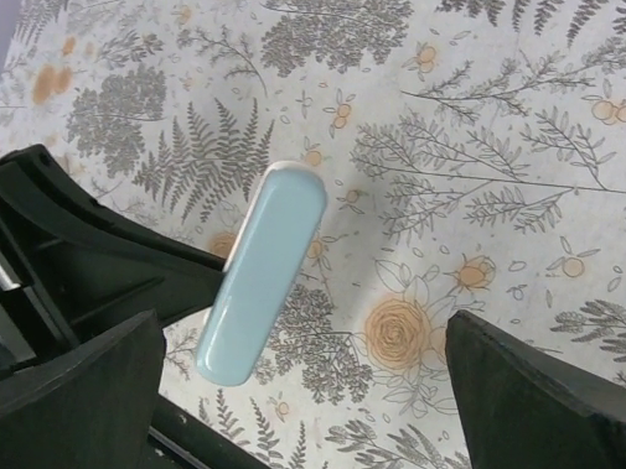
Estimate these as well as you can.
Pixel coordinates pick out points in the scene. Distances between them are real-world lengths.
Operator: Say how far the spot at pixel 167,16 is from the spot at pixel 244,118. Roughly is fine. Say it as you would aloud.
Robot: One hundred fifty-four millimetres
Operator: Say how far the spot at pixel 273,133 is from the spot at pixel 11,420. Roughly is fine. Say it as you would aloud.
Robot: Three hundred twenty-three millimetres
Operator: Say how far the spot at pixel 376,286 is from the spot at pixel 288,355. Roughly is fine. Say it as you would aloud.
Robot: Seventy-six millimetres
